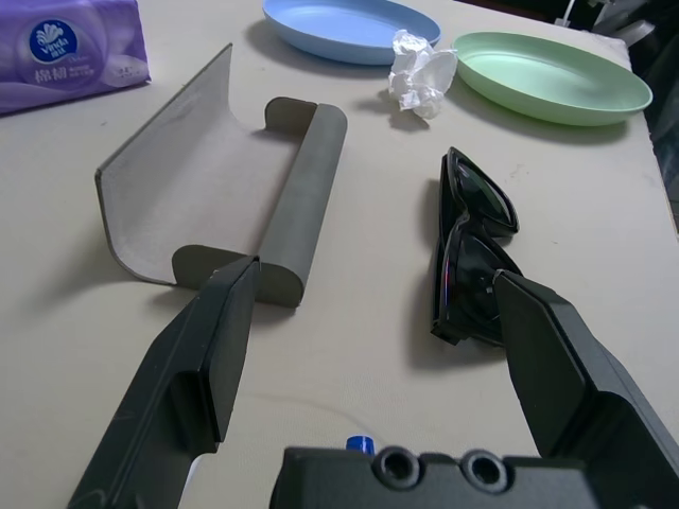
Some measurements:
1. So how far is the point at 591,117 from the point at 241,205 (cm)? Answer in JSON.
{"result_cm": 32.3}
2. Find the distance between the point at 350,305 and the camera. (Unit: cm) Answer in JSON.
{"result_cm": 20.5}
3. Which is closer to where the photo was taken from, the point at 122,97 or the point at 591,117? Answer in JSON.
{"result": "point at 122,97"}
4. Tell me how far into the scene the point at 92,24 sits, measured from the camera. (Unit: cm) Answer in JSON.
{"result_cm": 27.4}
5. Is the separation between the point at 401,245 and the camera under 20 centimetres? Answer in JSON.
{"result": false}
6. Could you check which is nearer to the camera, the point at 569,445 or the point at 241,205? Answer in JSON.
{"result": "point at 569,445"}
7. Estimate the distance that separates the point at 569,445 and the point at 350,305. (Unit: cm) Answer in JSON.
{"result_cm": 12.8}
